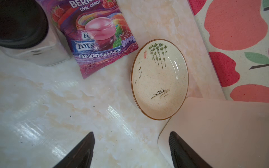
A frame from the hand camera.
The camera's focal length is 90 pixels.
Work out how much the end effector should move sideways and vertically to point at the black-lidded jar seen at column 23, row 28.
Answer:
7.7 cm to the left and 9.0 cm up.
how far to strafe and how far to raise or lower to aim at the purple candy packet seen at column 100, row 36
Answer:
5.4 cm to the left and 8.1 cm up.
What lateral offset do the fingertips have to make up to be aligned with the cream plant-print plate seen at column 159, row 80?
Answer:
7.0 cm to the right.
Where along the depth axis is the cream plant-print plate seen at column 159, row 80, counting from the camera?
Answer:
Approx. 24.8 cm.
